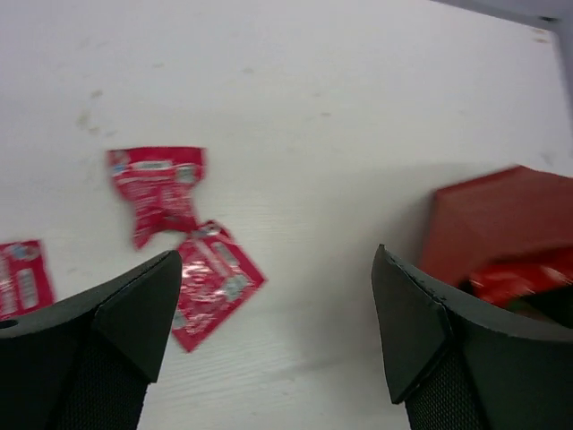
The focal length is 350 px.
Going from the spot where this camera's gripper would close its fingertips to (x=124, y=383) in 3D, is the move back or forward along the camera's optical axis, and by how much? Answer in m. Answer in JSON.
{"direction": "back", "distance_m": 0.047}

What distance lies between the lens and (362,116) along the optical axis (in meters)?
0.453

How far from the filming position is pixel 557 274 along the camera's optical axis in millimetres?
316

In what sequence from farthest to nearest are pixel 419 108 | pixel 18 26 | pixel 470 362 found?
1. pixel 419 108
2. pixel 18 26
3. pixel 470 362

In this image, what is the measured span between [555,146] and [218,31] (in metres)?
0.597

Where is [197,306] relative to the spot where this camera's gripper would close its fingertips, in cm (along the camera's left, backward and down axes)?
(8.4, -18.9, 6.2)

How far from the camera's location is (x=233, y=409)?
1.120ft

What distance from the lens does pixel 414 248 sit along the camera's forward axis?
457 millimetres

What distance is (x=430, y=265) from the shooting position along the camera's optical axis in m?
0.394

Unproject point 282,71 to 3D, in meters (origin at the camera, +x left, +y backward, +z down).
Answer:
(0.012, -0.416, -0.175)

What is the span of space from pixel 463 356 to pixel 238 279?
30.5 centimetres

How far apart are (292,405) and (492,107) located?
21.01 inches

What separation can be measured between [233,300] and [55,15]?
0.322 metres

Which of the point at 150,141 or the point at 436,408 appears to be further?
the point at 150,141

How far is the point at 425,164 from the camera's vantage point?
485 millimetres

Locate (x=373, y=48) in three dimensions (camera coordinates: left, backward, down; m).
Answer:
(-0.112, -0.477, -0.232)

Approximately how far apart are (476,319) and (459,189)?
412 millimetres

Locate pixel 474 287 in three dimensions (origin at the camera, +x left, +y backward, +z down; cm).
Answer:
(-17.9, -34.1, 6.8)

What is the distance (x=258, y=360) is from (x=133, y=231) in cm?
17.8

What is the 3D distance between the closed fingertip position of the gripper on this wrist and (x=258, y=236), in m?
0.230

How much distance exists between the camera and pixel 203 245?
0.347m

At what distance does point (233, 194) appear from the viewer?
1.220 ft

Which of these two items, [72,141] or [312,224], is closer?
[72,141]

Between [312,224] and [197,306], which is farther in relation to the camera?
[312,224]

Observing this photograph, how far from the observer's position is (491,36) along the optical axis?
22.94 inches

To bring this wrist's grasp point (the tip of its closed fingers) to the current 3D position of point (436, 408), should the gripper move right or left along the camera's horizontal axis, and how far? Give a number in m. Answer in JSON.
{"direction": "right", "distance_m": 0.041}

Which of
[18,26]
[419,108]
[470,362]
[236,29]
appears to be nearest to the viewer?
[470,362]
